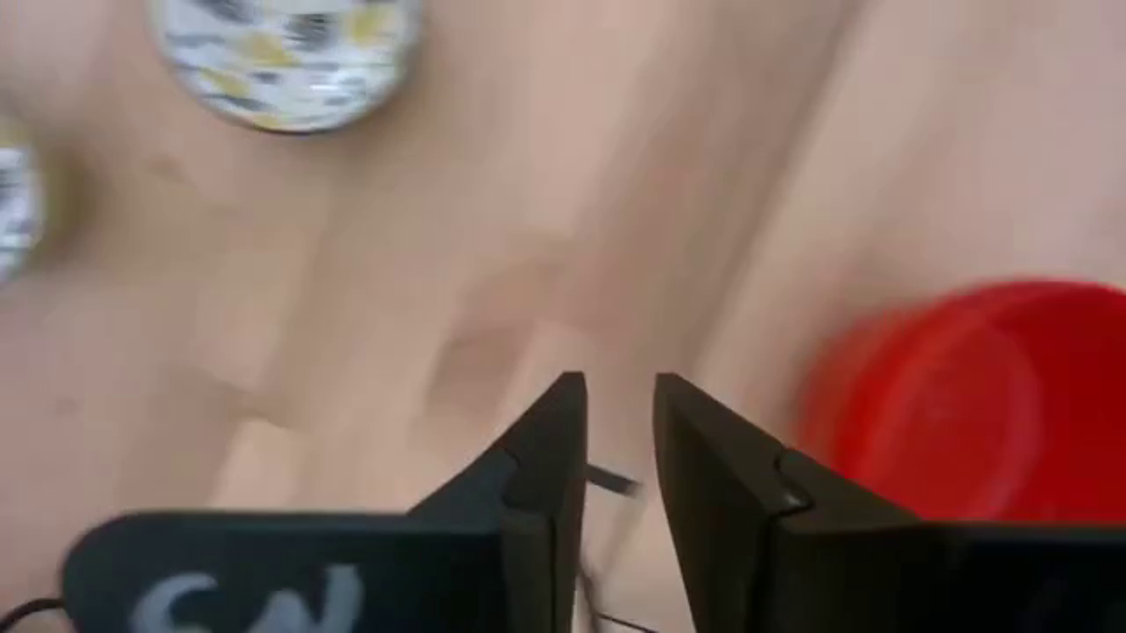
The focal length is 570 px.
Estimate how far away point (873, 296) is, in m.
0.213
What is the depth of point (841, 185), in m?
0.206
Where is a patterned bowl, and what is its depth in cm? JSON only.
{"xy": [291, 62], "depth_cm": 30.9}
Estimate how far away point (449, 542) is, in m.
0.034
